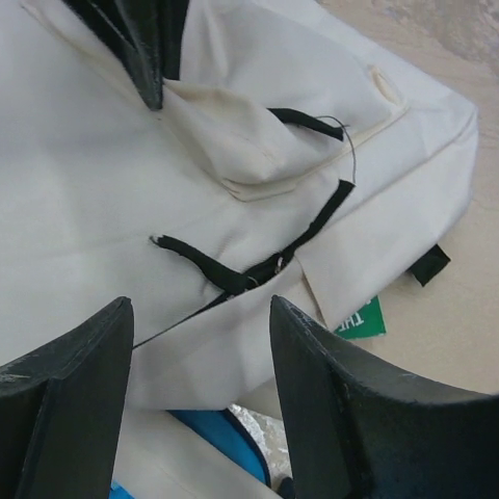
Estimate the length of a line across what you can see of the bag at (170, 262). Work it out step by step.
True size: about 15.8 cm
Endpoints: (170, 80), (170, 408)
Apparent size = 408 - 80 = 328 px
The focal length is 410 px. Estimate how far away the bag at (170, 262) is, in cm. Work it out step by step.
Depth = focal length * true size / apparent size = 410 * 15.8 / 328 = 19.8 cm
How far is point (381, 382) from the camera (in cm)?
7.1
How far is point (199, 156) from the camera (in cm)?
20.1
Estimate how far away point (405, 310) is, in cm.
29.9
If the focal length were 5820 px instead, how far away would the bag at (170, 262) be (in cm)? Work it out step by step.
Depth = focal length * true size / apparent size = 5820 * 15.8 / 328 = 280.4 cm
